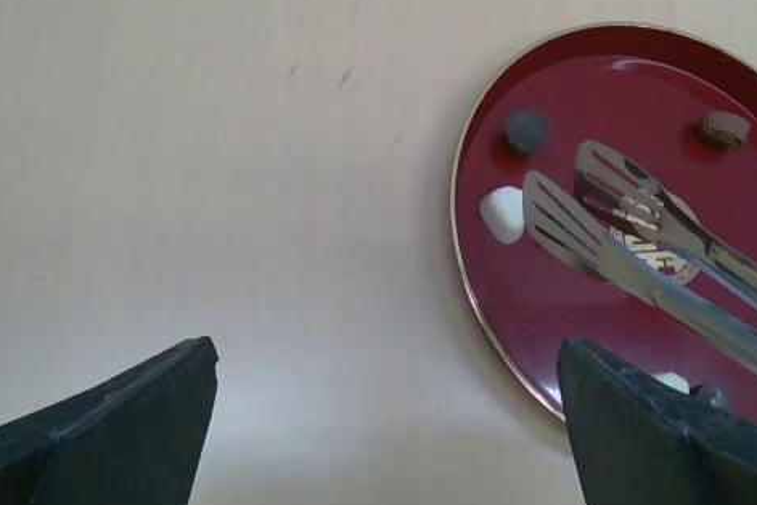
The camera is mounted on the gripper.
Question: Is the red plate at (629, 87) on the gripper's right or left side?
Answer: Right.

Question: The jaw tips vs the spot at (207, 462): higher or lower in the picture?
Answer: Higher.

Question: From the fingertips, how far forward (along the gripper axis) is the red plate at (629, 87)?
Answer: 12.1 inches.

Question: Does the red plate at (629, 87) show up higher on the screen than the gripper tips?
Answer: Yes.

